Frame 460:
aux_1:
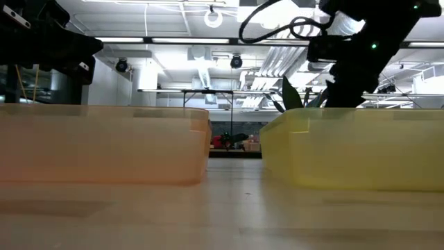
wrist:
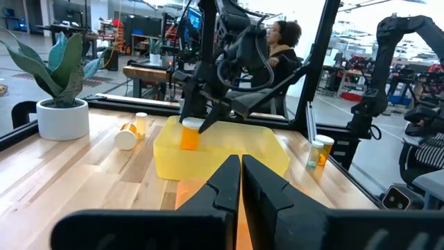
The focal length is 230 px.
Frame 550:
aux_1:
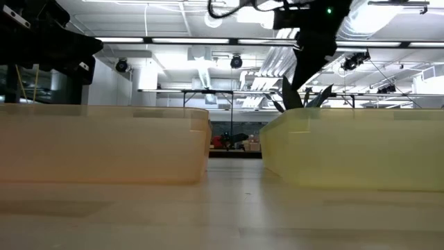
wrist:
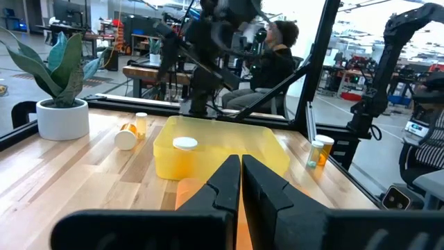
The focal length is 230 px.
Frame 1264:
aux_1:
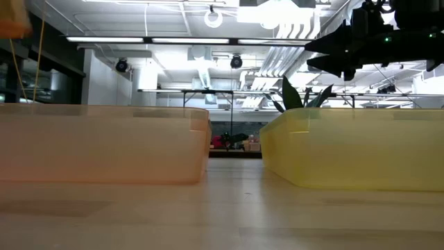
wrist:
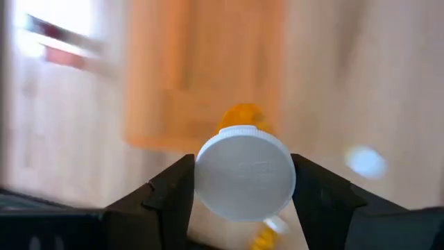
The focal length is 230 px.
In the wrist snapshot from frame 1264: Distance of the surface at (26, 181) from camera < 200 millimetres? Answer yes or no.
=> No.
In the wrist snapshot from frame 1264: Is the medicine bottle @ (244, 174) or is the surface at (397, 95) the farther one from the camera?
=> surface at (397, 95)
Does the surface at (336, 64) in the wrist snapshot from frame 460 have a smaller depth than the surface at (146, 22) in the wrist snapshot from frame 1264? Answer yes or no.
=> No.
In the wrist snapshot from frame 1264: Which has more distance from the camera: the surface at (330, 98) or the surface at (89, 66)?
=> surface at (89, 66)
